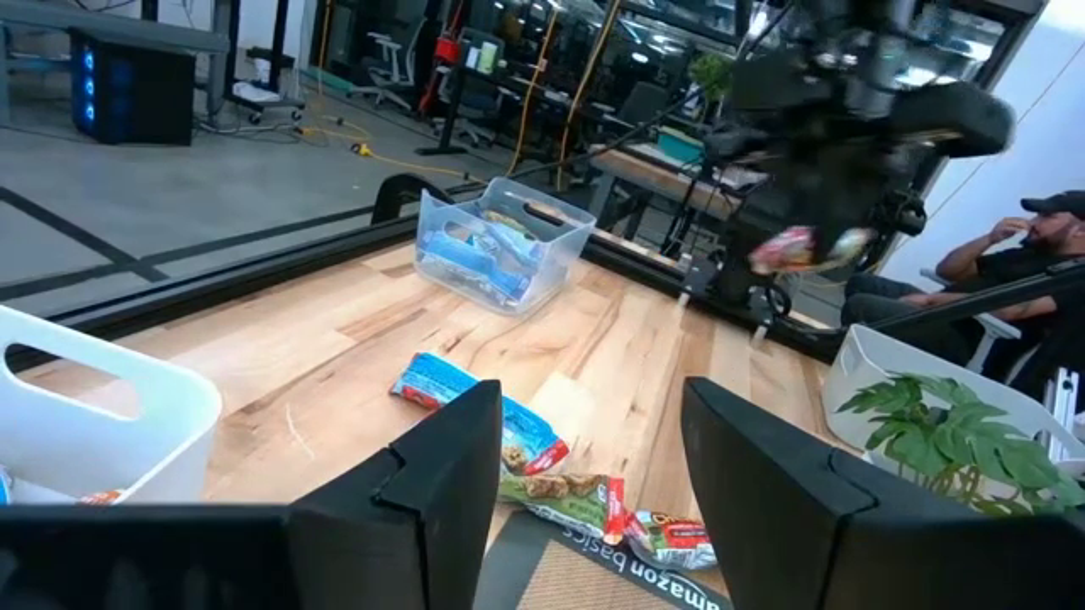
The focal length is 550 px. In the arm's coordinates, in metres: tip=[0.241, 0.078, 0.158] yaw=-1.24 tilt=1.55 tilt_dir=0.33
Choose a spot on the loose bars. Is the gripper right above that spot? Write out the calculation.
Loose bars: at (528, 436)
Going straight down, the gripper lands: below the image
Offset right in the image ≈ 0.022 m
Offset up in the image ≈ 0.196 m
Image right, in the arm's axes = (cos(yaw), sin(yaw)) = (cos(-1.24), sin(-1.24)) = (0.325, -0.946)
Image up, in the arm's axes = (-sin(yaw), cos(yaw)) = (0.946, 0.325)
Move = offset right × image right + offset up × image up = 0.022 × (0.325, -0.946) + 0.196 × (0.946, 0.325) = (0.193, 0.043) m
Target = tip + move = (0.241, 0.078) + (0.193, 0.043) = (0.434, 0.121) m
Length of the move = √(0.193² + 0.043²) = 0.198 m
Lined up (within 0.02 m)? 0.198 ≥ 0.02, so no
